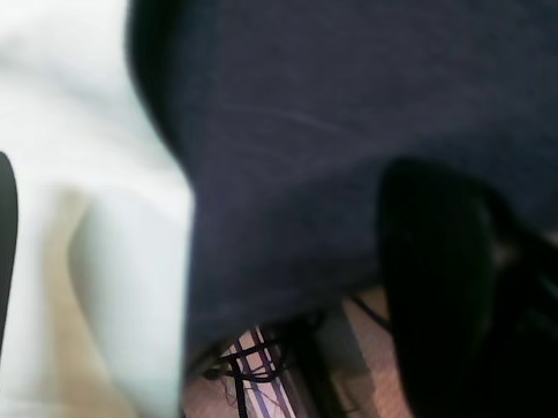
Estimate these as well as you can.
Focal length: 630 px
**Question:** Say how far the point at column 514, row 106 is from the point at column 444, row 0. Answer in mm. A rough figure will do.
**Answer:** Around 21mm.

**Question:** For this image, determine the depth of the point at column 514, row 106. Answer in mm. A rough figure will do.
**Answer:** Around 112mm.

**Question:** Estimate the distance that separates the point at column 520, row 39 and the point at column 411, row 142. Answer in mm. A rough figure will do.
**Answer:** Around 23mm.

